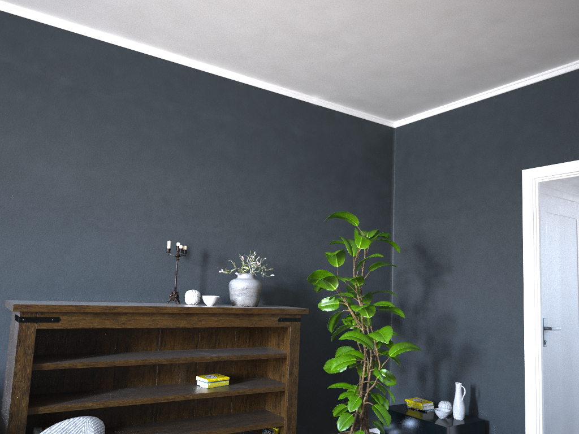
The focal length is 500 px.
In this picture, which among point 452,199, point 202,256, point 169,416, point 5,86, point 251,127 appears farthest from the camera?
point 452,199

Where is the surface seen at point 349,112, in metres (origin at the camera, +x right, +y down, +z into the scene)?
(0.56, -1.06, 4.69)

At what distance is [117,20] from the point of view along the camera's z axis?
10.7ft

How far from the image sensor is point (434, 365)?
4315 mm

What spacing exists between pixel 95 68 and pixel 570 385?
4245 millimetres

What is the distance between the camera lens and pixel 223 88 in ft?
13.0

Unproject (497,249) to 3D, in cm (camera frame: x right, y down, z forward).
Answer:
(163, 19, 393)

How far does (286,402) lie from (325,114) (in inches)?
97.6

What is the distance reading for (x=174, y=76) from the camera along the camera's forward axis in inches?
147

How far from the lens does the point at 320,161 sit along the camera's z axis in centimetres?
445

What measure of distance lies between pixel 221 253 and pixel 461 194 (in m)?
2.09

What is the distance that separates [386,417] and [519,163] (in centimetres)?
216

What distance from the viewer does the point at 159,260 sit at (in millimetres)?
3557

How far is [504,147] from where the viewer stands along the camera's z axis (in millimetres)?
3977

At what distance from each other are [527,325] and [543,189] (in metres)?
1.05

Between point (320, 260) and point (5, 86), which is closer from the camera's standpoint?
point (5, 86)

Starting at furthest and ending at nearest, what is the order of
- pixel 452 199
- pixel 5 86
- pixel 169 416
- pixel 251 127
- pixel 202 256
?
pixel 452 199 → pixel 251 127 → pixel 202 256 → pixel 169 416 → pixel 5 86

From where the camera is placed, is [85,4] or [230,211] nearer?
[85,4]

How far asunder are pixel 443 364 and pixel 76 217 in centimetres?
311

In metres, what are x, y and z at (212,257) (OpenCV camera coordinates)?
(-0.58, 0.25, 3.79)

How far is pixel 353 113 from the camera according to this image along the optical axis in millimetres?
4711

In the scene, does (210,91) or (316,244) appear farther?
(316,244)

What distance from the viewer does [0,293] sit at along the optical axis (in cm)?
300
